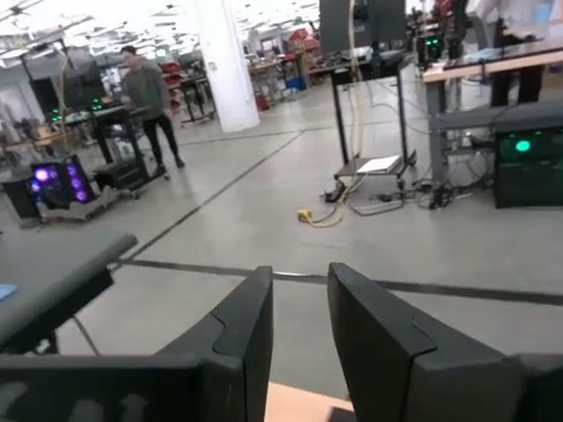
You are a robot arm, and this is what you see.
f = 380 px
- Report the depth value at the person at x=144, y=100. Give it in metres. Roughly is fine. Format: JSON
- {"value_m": 4.20}
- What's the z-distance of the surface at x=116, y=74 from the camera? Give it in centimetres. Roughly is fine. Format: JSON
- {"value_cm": 424}
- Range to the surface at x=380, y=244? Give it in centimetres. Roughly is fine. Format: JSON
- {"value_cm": 233}
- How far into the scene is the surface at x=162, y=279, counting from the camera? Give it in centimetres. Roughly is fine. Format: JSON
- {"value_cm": 247}
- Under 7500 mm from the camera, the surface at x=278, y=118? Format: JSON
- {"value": true}
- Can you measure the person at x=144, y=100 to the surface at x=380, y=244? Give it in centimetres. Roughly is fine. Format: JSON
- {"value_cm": 319}
